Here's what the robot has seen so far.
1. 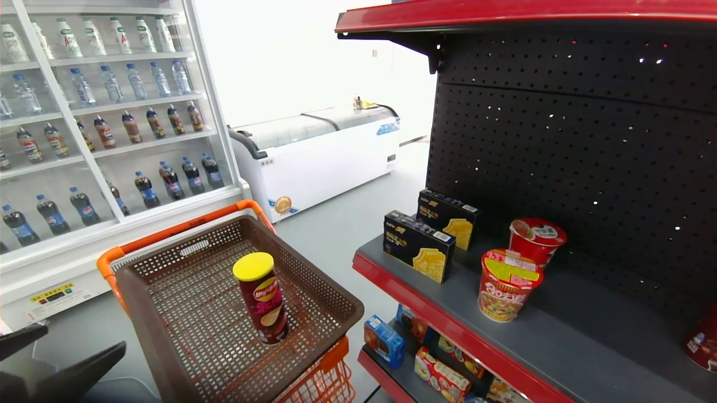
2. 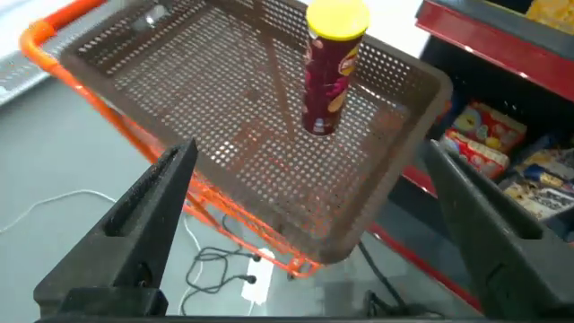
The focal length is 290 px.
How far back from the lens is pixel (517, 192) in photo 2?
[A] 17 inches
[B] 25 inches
B
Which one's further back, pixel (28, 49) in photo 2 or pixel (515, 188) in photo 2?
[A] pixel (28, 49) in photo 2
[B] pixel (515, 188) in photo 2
B
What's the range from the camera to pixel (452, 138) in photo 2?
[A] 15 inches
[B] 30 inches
B
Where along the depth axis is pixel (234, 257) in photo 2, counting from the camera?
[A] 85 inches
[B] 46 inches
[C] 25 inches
B
